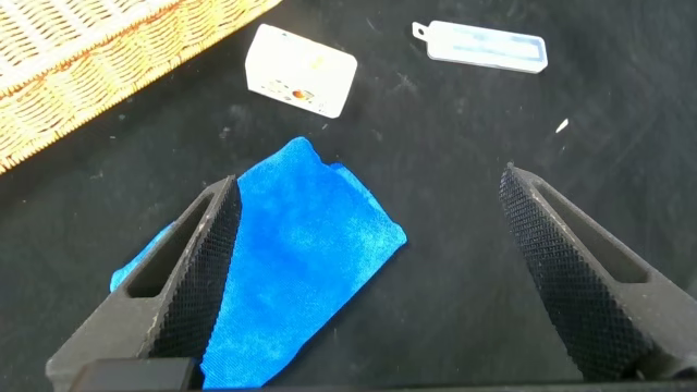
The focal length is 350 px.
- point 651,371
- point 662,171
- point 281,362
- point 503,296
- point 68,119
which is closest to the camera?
point 651,371

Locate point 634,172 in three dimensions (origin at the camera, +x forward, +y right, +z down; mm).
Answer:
(352, 296, -23)

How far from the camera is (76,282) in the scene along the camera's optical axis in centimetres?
23.8

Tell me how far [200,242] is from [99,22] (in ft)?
0.766

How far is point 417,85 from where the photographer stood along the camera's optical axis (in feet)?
1.074

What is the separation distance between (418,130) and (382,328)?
17.1 centimetres

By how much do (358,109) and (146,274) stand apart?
25.6 cm

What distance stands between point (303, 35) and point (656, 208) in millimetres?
383

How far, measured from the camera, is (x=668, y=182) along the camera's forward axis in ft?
1.174

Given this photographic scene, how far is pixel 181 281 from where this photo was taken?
77 millimetres

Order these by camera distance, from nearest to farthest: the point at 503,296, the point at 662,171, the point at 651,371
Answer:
the point at 651,371 → the point at 503,296 → the point at 662,171

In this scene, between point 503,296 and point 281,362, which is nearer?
point 281,362

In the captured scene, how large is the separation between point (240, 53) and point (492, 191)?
0.829 feet

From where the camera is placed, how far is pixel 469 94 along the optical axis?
337 mm

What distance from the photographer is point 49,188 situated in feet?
0.818

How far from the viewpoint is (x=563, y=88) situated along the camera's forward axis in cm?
36.3

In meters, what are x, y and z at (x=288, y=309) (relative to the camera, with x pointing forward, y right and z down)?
(0.225, -0.034, 0.074)

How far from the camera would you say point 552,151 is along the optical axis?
339 mm

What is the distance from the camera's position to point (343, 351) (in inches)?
10.10

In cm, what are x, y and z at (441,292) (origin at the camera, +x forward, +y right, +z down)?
(28.1, 8.0, 7.8)

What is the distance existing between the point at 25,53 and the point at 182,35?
9.7cm

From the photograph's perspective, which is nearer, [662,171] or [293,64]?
[293,64]

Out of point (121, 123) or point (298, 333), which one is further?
point (121, 123)
